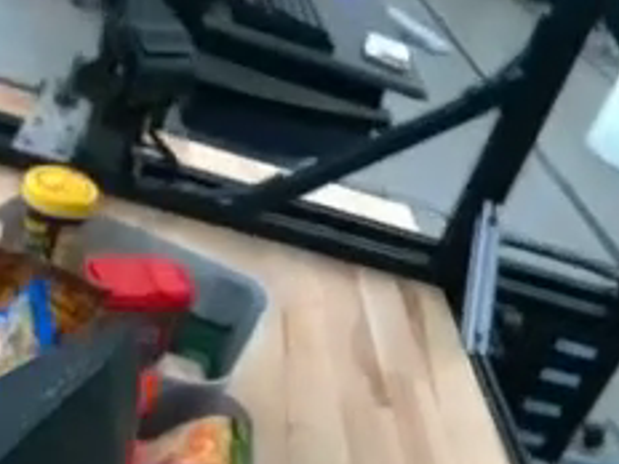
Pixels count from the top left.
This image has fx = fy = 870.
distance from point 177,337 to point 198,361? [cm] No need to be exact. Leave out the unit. 2
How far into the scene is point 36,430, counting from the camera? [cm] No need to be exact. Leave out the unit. 8
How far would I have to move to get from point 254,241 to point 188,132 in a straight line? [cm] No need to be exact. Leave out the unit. 44
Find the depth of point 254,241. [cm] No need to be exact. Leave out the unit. 84
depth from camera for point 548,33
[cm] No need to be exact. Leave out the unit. 78
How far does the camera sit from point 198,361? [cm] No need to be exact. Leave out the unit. 55
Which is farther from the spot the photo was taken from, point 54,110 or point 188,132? point 188,132
